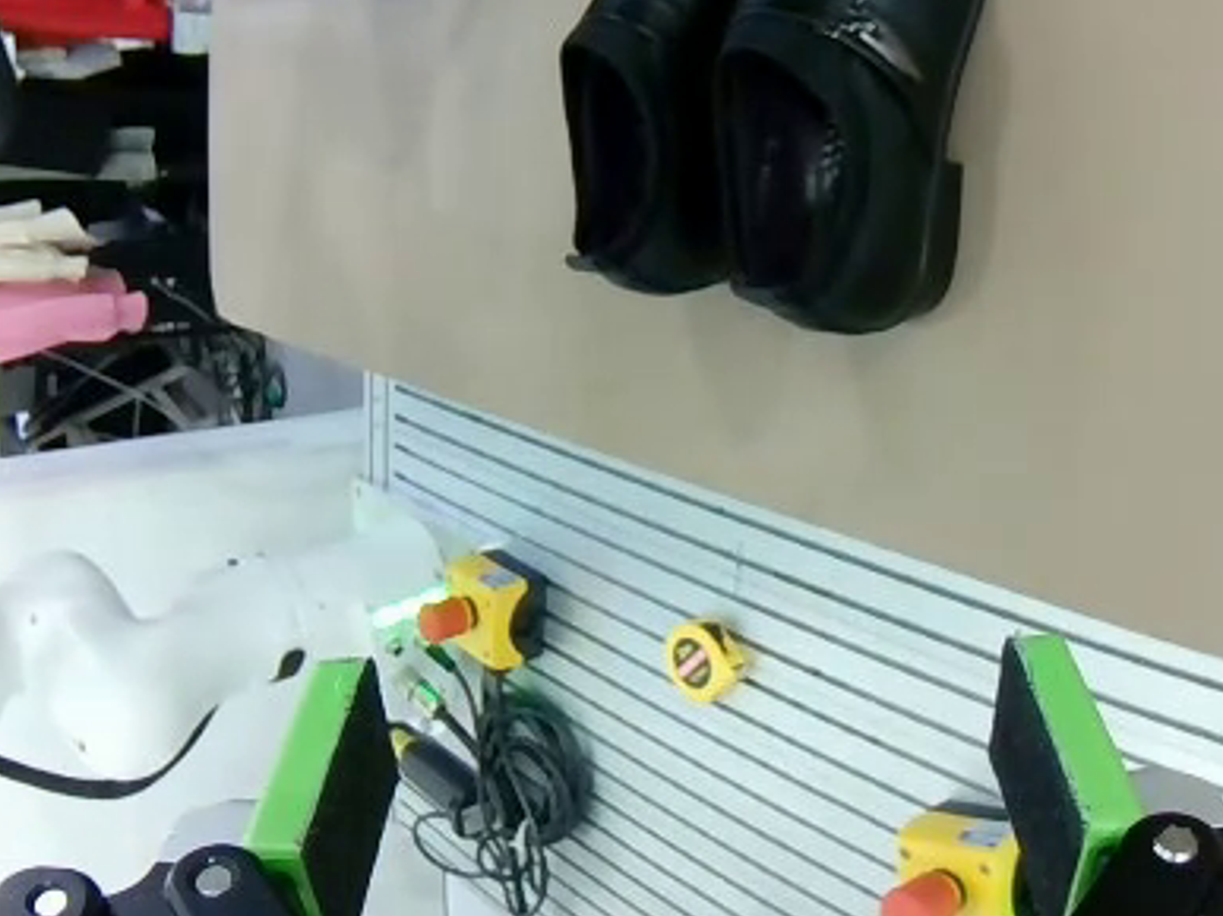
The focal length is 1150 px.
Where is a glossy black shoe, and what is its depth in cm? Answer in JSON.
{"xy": [845, 52], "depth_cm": 43.4}
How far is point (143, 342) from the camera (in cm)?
350.6
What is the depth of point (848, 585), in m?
0.736
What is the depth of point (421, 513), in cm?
110.0
